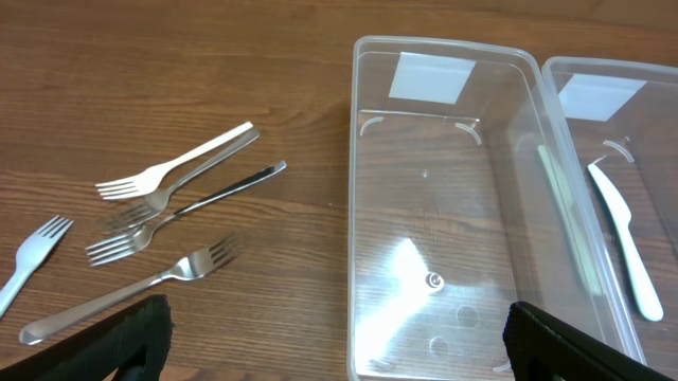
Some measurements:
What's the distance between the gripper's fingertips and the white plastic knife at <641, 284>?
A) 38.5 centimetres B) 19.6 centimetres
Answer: A
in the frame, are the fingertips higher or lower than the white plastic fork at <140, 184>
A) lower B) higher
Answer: A
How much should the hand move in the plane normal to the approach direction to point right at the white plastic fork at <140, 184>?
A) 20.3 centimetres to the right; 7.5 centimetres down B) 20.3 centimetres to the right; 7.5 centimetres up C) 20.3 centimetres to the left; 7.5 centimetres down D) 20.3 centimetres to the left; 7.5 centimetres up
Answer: C
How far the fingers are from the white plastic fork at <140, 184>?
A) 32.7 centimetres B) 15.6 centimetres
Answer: A
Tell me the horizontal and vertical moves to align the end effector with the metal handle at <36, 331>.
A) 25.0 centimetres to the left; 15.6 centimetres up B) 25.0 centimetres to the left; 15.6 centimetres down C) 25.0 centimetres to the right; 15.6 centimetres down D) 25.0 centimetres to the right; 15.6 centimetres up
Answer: B
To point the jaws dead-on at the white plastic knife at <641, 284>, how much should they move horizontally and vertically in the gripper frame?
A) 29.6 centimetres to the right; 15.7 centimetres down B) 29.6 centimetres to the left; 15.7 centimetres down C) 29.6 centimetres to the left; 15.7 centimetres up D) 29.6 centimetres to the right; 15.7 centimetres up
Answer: A
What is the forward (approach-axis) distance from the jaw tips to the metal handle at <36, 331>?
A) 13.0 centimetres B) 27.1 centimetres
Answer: A
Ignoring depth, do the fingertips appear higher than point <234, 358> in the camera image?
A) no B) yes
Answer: B
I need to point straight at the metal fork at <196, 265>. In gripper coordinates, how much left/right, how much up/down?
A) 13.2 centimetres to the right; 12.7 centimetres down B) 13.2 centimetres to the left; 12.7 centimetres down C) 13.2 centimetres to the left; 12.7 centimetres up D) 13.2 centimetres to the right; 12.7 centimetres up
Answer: B
